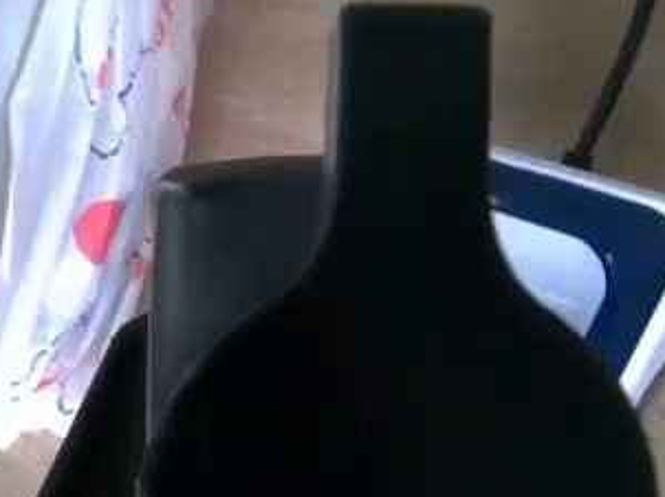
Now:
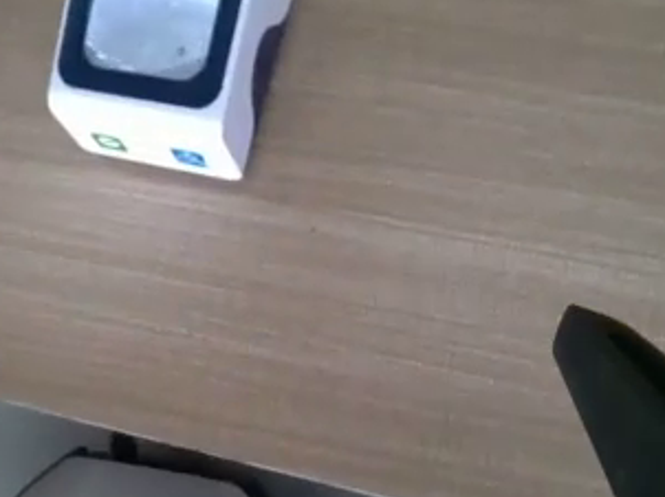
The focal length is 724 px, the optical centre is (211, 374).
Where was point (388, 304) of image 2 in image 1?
out of view
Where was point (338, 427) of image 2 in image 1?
out of view
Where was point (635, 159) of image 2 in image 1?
out of view
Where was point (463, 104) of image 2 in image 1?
out of view
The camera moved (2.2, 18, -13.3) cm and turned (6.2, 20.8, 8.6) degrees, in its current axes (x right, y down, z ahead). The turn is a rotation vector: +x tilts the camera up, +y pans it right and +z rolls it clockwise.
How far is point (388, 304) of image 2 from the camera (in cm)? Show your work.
Same point in image 1: out of view, so can't triangulate
Estimated depth ≈ 36.1 cm
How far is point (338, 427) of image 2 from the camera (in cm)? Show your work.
Same point in image 1: out of view, so can't triangulate
Estimated depth ≈ 36.3 cm
